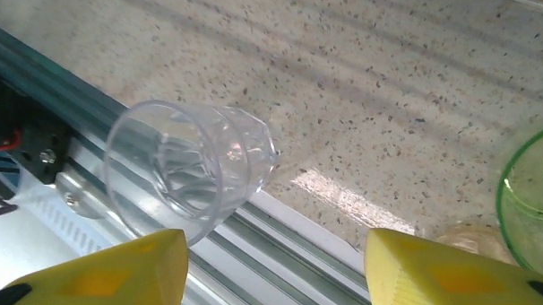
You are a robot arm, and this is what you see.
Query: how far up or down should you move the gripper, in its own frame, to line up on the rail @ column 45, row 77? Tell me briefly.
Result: Shift 5.3 centimeters down.
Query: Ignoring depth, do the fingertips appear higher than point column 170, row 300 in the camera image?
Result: Yes.
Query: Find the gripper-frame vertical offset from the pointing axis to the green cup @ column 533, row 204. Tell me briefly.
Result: You'd move 5.7 centimeters down.
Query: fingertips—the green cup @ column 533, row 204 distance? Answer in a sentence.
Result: The fingertips are 17.7 centimeters from the green cup @ column 533, row 204.
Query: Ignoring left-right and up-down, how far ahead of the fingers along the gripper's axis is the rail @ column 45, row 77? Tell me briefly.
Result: Estimated 27.9 centimeters.
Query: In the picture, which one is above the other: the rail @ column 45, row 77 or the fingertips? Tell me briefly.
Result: The rail @ column 45, row 77 appears above the fingertips in the picture.
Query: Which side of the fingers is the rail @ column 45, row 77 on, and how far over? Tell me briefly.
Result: 24.1 centimeters left.
